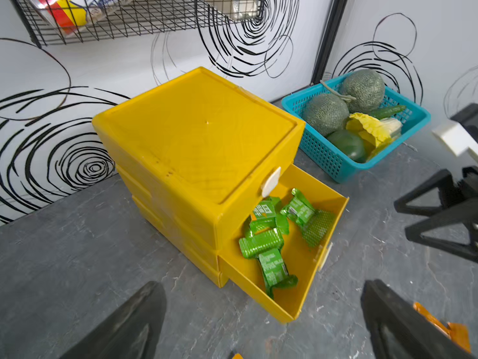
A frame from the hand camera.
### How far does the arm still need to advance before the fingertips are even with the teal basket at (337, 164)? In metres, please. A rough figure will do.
Estimated 0.38 metres.

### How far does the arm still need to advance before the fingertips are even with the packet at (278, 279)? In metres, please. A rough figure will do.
Estimated 0.14 metres.

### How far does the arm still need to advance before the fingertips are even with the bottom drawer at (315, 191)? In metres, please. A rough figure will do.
Estimated 0.25 metres.

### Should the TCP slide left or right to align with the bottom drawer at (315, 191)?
Right for the bottom drawer at (315, 191).

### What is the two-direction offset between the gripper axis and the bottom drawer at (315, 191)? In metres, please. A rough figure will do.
The sideways and vertical offset from the gripper's axis to the bottom drawer at (315, 191) is 0.09 metres right and 0.12 metres down.

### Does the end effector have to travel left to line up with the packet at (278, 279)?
No

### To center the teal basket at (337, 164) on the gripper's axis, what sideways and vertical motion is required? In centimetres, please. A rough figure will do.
The sideways and vertical offset from the gripper's axis to the teal basket at (337, 164) is 17 centimetres right and 13 centimetres down.

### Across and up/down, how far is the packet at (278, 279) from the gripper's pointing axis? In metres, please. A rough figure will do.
The in-plane displacement from the gripper axis to the packet at (278, 279) amounts to 0.02 metres right and 0.17 metres down.

